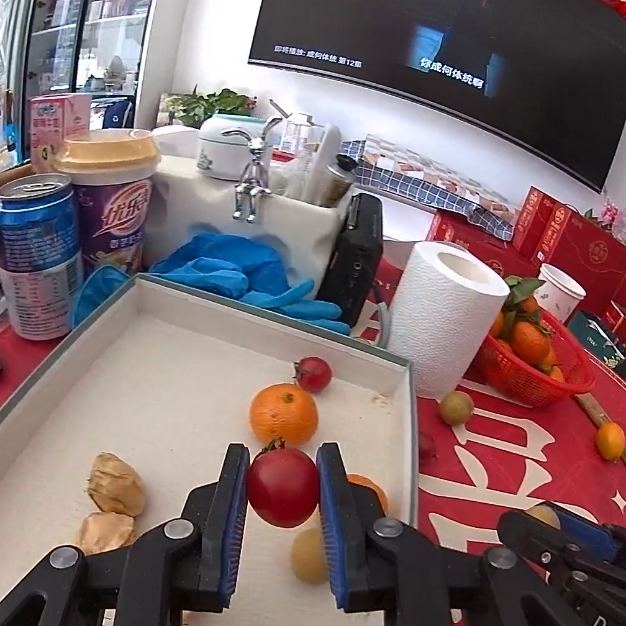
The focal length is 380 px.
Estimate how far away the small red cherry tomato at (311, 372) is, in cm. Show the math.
Physical size ~ 2.5 cm
Edges: (299, 360), (326, 387)
Size in pixels = sqrt((326 - 299)**2 + (387 - 360)**2) = 38 px
Depth = focal length * physical size / size in pixels = 380 * 2.5 / 38 = 25.0 cm
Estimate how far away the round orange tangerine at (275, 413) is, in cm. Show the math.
Physical size ~ 3.8 cm
Edges: (249, 412), (318, 417)
Size in pixels = sqrt((318 - 249)**2 + (417 - 412)**2) = 69 px
Depth = focal length * physical size / size in pixels = 380 * 3.8 / 69 = 20.9 cm
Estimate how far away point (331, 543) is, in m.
0.08
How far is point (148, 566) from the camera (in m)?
0.06
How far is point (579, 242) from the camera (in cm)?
106.6
